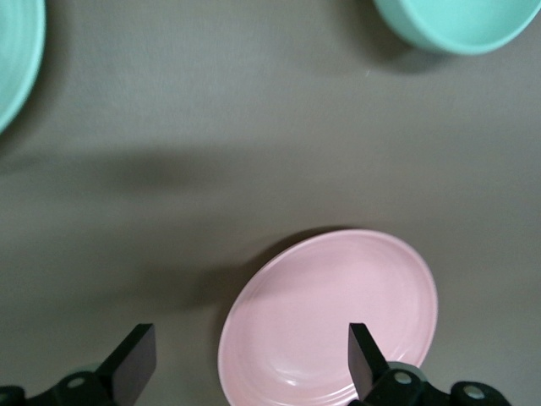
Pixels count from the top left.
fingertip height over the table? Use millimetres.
95mm
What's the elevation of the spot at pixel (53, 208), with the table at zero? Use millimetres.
0mm
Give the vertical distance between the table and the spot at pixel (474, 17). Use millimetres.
19mm
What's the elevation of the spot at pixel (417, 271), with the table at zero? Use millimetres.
22mm
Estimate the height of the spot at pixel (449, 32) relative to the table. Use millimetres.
17mm
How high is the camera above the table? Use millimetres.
235mm
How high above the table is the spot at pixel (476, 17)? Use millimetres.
20mm
